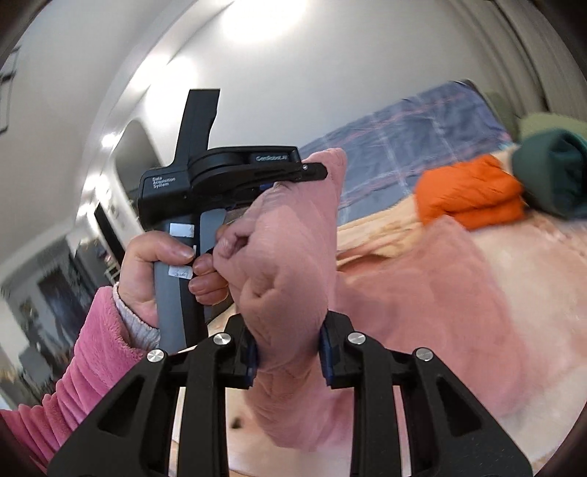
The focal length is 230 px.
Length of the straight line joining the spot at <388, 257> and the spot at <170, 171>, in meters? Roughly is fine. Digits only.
0.42
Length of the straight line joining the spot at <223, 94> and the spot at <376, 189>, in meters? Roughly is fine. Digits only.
1.36
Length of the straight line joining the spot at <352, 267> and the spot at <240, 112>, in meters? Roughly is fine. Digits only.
1.50
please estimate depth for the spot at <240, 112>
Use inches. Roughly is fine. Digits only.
58
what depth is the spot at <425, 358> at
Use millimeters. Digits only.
60
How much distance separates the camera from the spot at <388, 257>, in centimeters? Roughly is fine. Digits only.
44
